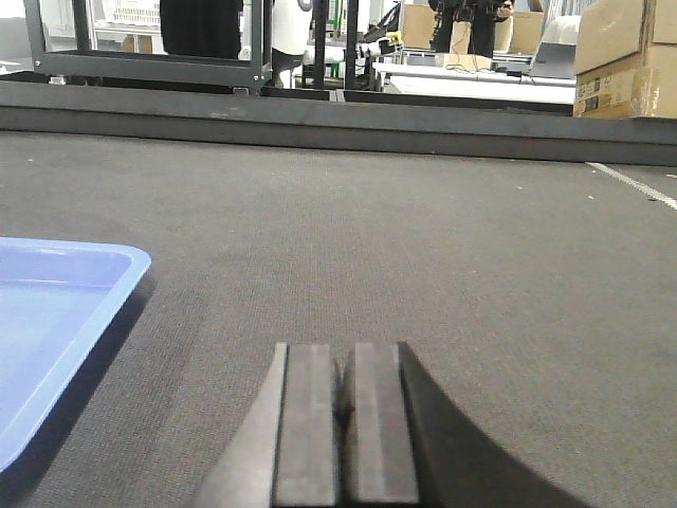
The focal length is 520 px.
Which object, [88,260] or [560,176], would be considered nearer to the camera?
[88,260]

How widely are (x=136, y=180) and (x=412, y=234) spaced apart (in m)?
0.376

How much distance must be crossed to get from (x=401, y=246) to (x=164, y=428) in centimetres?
32.7

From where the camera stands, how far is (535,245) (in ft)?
1.907

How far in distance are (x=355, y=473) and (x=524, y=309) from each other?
1.316 ft

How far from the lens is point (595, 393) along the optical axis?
0.348 meters

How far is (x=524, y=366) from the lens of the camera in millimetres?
372

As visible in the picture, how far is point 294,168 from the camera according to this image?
2.639 feet

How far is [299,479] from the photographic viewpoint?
0.248 ft

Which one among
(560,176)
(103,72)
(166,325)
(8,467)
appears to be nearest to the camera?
(8,467)

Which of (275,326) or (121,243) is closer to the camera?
(275,326)

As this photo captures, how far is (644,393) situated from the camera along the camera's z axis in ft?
1.148

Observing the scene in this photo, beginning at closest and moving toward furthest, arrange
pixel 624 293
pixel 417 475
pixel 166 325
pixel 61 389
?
pixel 417 475 < pixel 61 389 < pixel 166 325 < pixel 624 293

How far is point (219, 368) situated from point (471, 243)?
0.331 metres

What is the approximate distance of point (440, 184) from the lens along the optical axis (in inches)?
30.33

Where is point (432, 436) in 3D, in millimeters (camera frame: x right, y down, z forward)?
(14, 31, 80)

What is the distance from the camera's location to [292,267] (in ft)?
1.632

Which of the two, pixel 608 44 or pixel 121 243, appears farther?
pixel 608 44

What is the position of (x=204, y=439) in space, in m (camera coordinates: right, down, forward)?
(-0.073, 0.112, 0.289)

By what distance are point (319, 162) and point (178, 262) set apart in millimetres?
408

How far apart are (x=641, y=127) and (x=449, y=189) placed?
386mm

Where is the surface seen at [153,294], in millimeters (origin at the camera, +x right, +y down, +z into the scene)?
(-150, 48, 429)

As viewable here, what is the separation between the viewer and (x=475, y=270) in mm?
513
